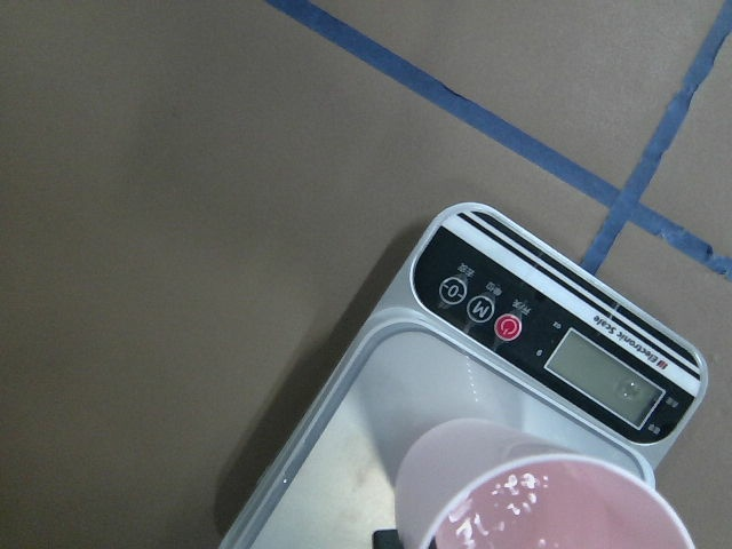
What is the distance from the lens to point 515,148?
239 mm

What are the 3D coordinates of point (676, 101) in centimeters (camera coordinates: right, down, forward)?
(14.1, -8.0, 24.1)

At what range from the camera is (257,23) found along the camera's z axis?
230 mm

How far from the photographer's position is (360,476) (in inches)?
9.09

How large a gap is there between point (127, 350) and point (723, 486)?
29.3 cm

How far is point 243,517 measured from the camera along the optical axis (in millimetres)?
236

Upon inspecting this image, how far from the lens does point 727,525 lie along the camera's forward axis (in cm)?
26.3

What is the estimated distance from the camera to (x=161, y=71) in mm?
231

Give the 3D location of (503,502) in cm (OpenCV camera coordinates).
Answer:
(5.3, 8.6, 20.4)

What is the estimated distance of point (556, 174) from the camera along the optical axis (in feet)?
0.792

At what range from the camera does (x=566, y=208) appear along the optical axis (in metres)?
0.243

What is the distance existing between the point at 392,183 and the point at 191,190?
89 mm

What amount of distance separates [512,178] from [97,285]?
191mm

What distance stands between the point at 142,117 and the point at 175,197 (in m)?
0.037

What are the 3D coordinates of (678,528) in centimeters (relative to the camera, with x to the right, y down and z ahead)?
(10.3, 8.3, 17.4)

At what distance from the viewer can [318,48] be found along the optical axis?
232mm

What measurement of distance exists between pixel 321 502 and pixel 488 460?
86 mm

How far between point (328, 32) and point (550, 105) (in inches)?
4.07
